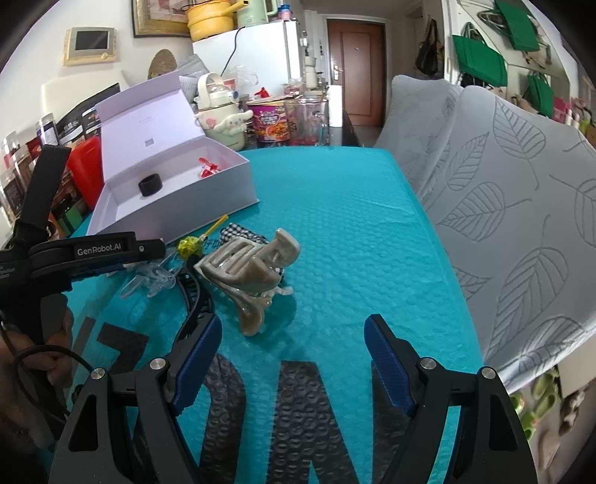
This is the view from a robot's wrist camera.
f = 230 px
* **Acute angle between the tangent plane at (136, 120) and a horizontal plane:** 33°
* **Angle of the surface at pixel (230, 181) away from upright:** 2°
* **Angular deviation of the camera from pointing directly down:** 48°
